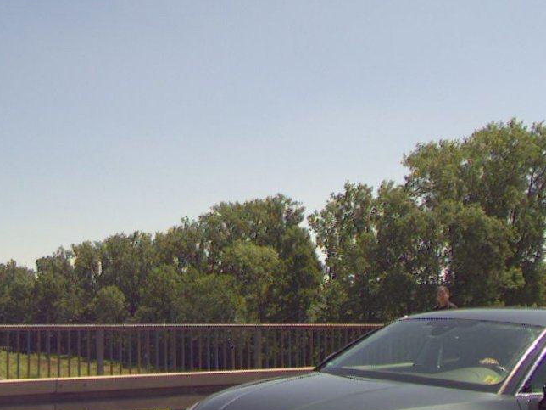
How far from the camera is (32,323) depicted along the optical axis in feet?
31.1

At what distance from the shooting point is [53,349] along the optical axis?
9.76m

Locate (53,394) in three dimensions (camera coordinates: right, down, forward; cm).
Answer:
(-174, 145, 643)

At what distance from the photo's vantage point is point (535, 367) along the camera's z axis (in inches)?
212

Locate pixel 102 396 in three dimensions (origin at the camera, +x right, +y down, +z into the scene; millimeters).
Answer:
(-1391, 1514, 6699)

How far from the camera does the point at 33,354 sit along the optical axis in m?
9.66

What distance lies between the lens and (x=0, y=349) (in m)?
9.08

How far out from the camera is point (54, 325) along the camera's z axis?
9812 mm

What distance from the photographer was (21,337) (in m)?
9.21

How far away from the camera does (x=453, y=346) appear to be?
6.97m

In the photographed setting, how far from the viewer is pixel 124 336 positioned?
10248mm
